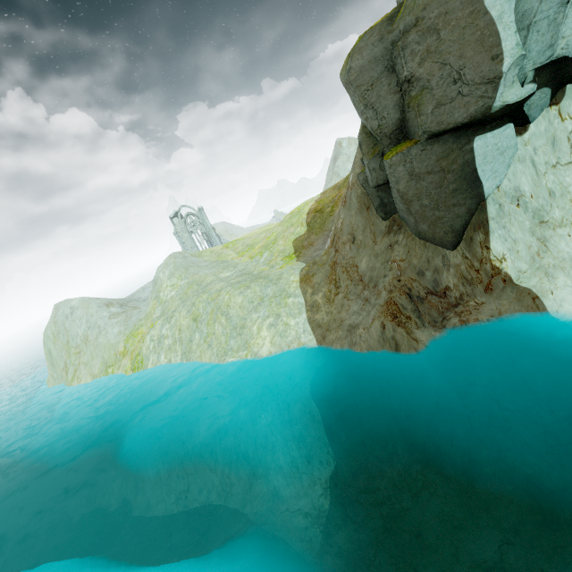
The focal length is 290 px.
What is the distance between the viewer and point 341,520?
1275 cm

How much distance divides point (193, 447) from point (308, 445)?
8.65 metres

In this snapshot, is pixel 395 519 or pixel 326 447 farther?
pixel 326 447

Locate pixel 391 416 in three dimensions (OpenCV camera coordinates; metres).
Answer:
(5.11, 6.37, 13.91)

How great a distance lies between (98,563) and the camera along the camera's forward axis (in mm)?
13617

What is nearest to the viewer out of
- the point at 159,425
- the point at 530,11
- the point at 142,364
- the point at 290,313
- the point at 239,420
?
the point at 530,11

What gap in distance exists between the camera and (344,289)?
17.8 meters

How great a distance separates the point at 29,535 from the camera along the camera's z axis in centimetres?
2288

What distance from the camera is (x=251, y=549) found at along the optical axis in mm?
11359

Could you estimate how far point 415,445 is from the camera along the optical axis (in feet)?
43.2

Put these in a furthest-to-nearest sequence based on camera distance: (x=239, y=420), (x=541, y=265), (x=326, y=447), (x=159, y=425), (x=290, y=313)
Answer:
(x=159, y=425) > (x=290, y=313) > (x=239, y=420) > (x=326, y=447) > (x=541, y=265)

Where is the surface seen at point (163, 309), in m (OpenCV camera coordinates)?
(-12.87, 2.48, 29.95)

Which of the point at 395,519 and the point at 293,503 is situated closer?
the point at 395,519

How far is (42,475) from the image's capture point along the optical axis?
27734mm

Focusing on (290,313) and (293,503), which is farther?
(290,313)

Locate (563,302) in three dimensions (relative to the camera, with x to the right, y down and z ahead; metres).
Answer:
(11.02, 0.66, 11.36)

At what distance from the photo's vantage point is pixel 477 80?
10.7 m

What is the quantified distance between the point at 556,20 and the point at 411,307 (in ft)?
36.5

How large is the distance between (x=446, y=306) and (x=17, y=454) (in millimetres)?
45116

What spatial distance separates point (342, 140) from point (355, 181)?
177 feet

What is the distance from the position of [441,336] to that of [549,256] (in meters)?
5.29

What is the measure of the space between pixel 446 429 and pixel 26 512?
3431 cm

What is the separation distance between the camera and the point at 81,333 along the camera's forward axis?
110ft
